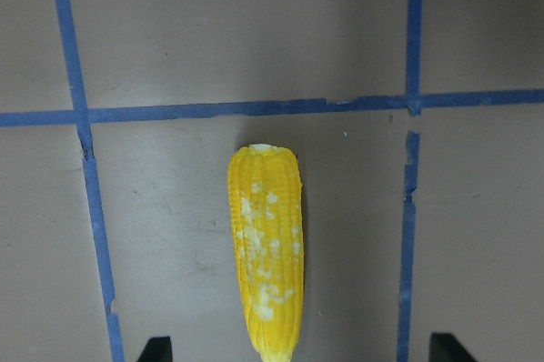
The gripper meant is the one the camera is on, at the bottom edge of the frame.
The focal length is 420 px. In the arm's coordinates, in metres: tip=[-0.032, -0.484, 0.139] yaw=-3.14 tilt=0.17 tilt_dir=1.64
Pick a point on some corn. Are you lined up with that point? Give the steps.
Corn: at (265, 186)
Spot straight below the gripper: (281, 232)
Offset right in the image ≈ -0.010 m
Offset up in the image ≈ 0.031 m
Image right, in the arm's axes = (cos(yaw), sin(yaw)) = (cos(-3.14), sin(-3.14)) = (-1.000, -0.002)
Image up, in the arm's axes = (-sin(yaw), cos(yaw)) = (0.002, -1.000)
Move = offset right × image right + offset up × image up = -0.010 × (-1.000, -0.002) + 0.031 × (0.002, -1.000) = (0.010, -0.031) m
Target = tip + move = (-0.032, -0.484) + (0.010, -0.031) = (-0.022, -0.515) m
Distance to move = √(0.010² + (-0.031)²) = 0.033 m
Lined up (within 0.02 m)? 0.033 ≥ 0.02, so no
